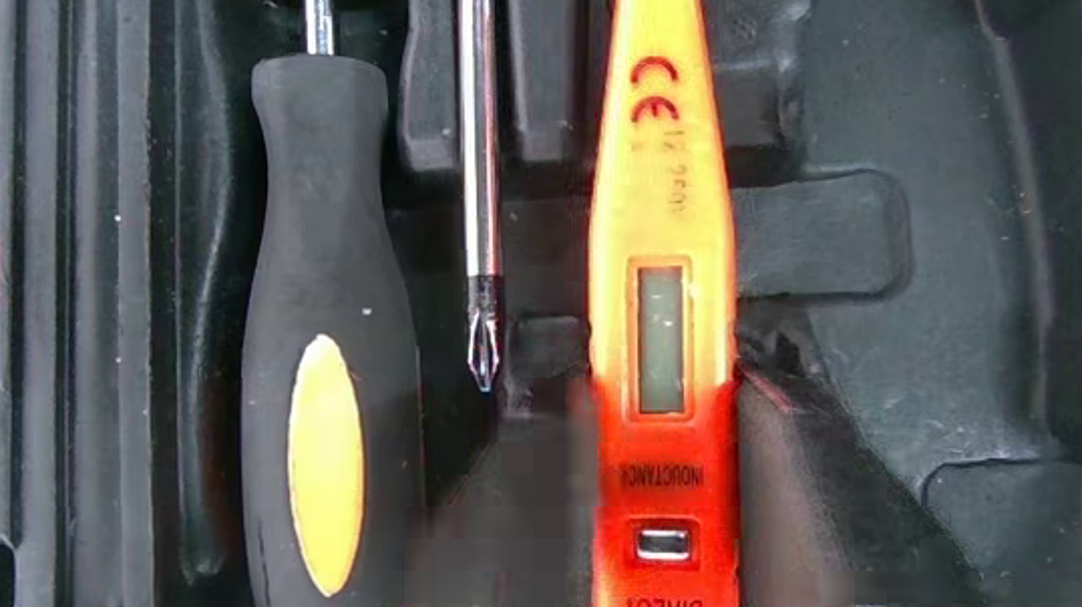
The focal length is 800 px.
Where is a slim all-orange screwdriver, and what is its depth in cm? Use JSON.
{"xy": [664, 304], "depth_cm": 9.0}
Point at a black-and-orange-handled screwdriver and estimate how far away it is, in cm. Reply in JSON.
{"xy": [326, 447], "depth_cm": 9.8}
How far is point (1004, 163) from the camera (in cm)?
11.8
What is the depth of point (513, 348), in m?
0.110
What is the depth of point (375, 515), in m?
0.099
